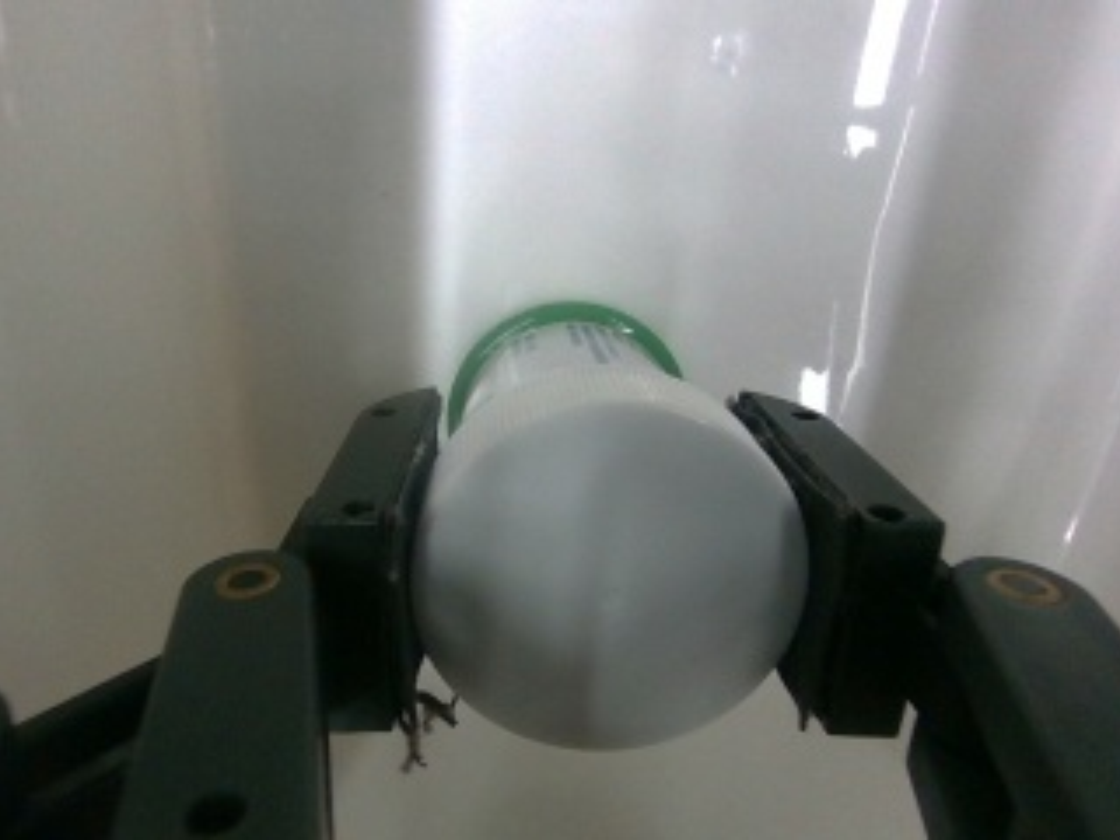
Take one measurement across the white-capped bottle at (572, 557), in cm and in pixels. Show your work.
Real span ≈ 4.0 cm
Edges: (448, 682), (722, 407)
Span in the image = √((722 − 448)² + (682 − 407)²) = 388 px
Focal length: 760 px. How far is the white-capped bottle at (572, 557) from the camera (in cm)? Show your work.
Distance from the camera = focal length × real span ÷ span in the image = 760 × 4.0 ÷ 388 = 7.8 cm
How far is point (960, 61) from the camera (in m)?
0.110
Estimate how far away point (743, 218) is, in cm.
11.9
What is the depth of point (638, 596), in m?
0.077
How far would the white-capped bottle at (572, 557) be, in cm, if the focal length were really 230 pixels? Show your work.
Distance from the camera = focal length × real span ÷ span in the image = 230 × 4.0 ÷ 388 = 2.4 cm
